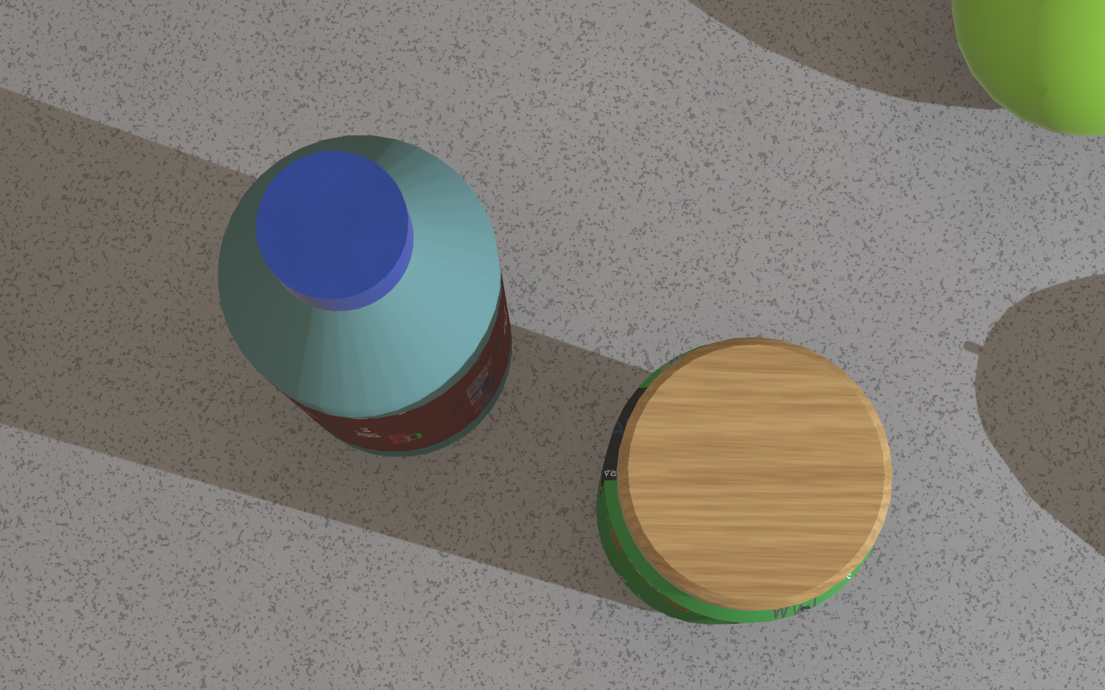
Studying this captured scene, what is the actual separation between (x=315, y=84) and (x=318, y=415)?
13.0 cm

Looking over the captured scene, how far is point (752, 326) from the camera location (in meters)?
0.49

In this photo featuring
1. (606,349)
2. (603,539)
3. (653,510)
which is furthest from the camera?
(606,349)

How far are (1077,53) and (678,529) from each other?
173 millimetres

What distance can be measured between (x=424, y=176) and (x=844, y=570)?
0.12 m

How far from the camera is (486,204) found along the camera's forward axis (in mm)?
495

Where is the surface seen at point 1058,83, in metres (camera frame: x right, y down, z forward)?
(0.130, -0.067, 0.447)

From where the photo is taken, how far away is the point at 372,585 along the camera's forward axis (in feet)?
1.57

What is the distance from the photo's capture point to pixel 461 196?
0.38 metres

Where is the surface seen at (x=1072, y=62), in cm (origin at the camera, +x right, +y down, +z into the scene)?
(13.2, -7.2, 44.1)

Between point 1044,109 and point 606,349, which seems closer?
point 1044,109

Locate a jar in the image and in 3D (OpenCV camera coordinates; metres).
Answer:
(743,483), at (0.040, 0.029, 0.364)

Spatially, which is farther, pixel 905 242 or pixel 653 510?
pixel 905 242

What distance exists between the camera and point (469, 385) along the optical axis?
1.361 feet

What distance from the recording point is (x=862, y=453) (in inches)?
14.35

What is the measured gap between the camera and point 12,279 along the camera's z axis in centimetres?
49.2

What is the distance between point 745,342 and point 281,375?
0.330ft

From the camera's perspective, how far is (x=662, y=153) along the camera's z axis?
1.630 ft
